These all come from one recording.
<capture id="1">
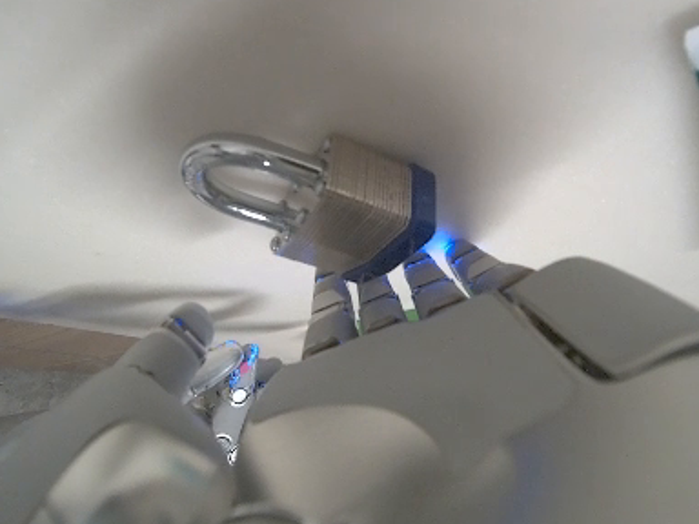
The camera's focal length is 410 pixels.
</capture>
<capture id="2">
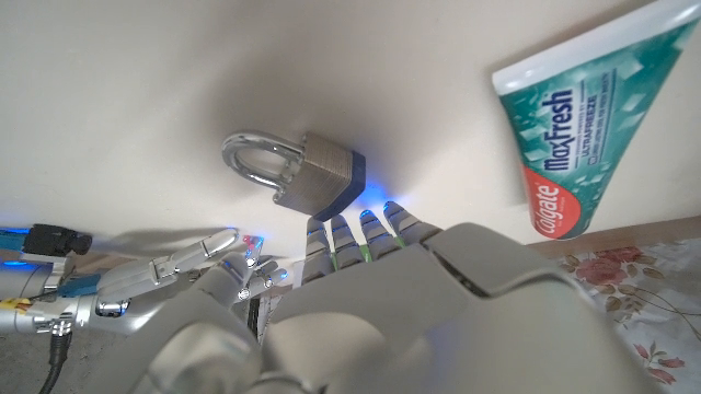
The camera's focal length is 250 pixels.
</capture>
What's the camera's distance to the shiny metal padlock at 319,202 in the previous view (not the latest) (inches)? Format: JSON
{"answer_in": 4.3}

